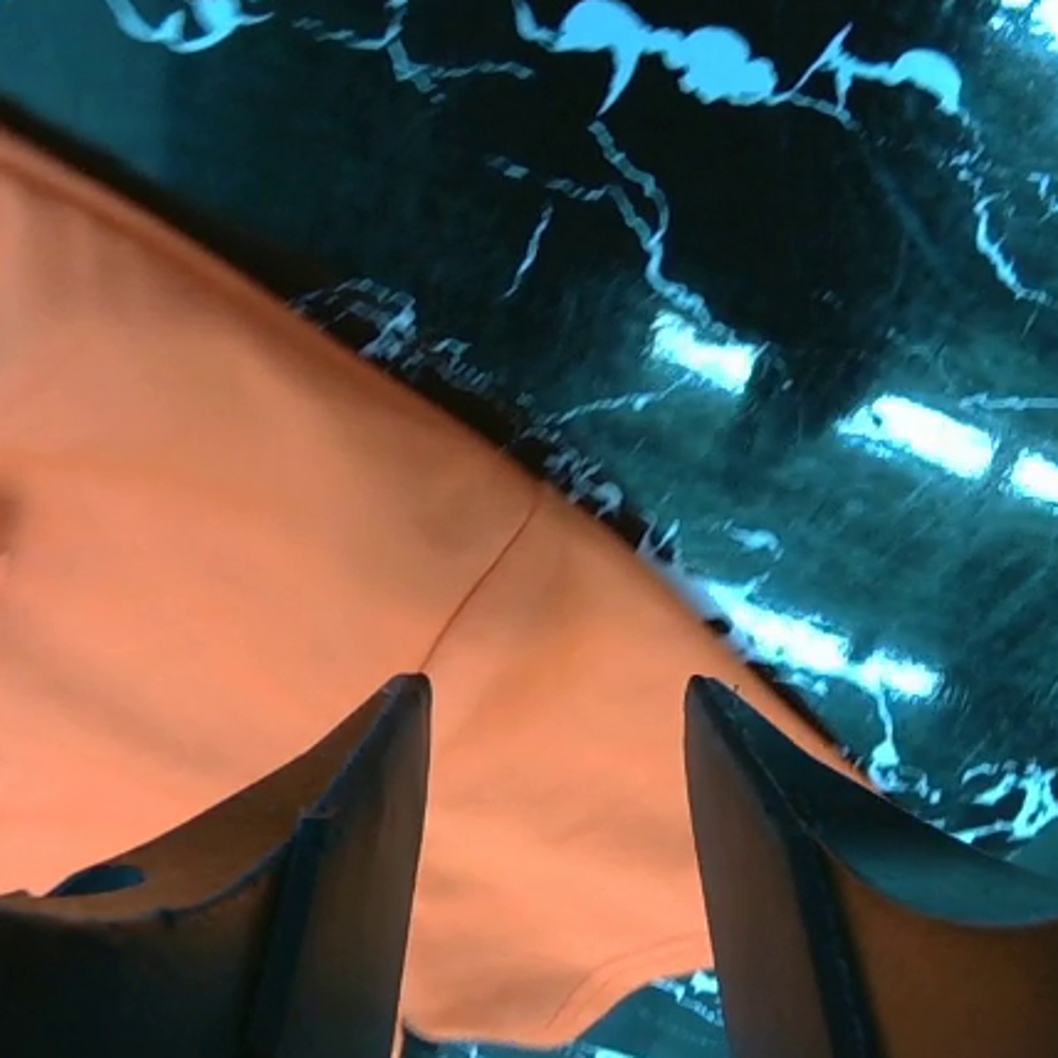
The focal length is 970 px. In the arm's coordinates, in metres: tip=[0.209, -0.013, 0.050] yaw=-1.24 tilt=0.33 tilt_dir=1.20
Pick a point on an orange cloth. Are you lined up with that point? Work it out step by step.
Orange cloth: at (107, 530)
Where the gripper would land: (606, 564)
Error right in the image ≈ -0.101 m
Error up in the image ≈ -0.004 m
Image right, in the arm's axes = (cos(yaw), sin(yaw)) = (cos(-1.24), sin(-1.24)) = (0.325, -0.946)
Image up, in the arm's axes = (-sin(yaw), cos(yaw)) = (0.946, 0.325)
Move = error right × image right + error up × image up = -0.101 × (0.325, -0.946) + (-0.004) × (0.946, 0.325) = (-0.037, 0.094) m
Target = tip + move = (0.209, -0.013) + (-0.037, 0.094) = (0.172, 0.081) m
Length of the move = √((-0.037)² + 0.094²) = 0.101 m
Lined up (within 0.02 m)? 0.101 ≥ 0.02, so no
